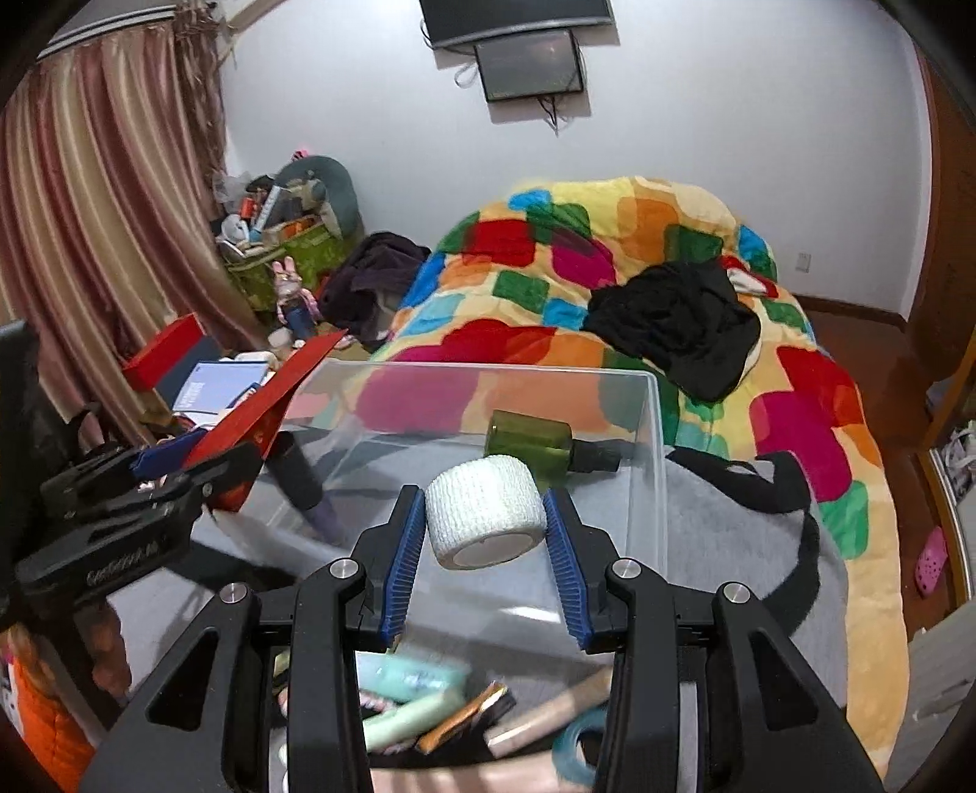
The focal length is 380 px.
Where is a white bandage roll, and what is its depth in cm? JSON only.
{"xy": [484, 518], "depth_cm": 10.0}
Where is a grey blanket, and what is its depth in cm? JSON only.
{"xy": [733, 537], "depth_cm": 18.5}
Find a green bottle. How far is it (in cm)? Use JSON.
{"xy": [529, 436], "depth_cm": 23.6}
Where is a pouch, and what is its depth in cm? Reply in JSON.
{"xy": [263, 409], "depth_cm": 17.5}
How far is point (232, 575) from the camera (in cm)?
21.7
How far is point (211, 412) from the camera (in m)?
0.715
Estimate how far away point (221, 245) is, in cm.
149.2
